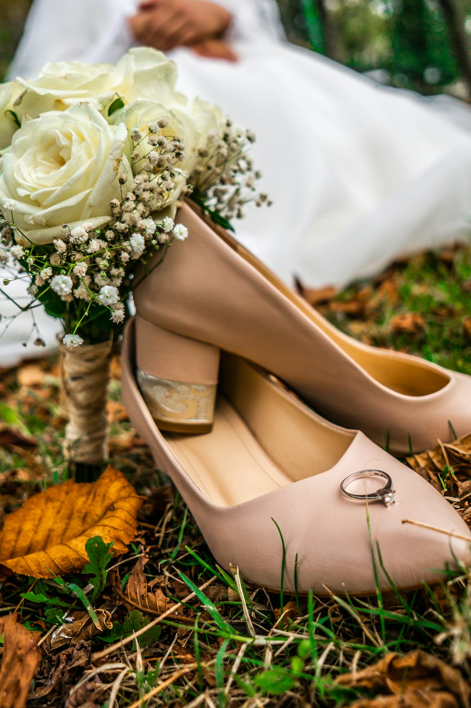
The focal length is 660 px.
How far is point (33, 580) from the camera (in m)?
0.309
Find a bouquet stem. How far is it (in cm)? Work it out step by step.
Position in the image: (85, 404)
Endpoints: (84, 481), (86, 345)
Size in the image = √((86 − 84)² + (481 − 345)²) = 136 px
True size ≈ 7.5 cm
Distance = focal length × true size / size in the image = 660 × 7.5 / 136 = 36.4 cm
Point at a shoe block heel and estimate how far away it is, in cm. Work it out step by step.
Position in the image: (176, 377)
Endpoints: (138, 315), (200, 431)
Size in the image = √((200 − 138)² + (431 − 315)²) = 132 px
True size ≈ 6.9 cm
Distance = focal length × true size / size in the image = 660 × 6.9 / 132 = 34.5 cm
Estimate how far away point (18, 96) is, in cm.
31.2
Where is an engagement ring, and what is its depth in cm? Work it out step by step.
Position in the image: (374, 495)
Endpoints: (343, 481), (393, 491)
Size in the image = √((393 − 343)² + (491 − 481)²) = 51 px
True size ≈ 2.1 cm
Distance = focal length × true size / size in the image = 660 × 2.1 / 51 = 27.2 cm
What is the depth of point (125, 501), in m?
0.324
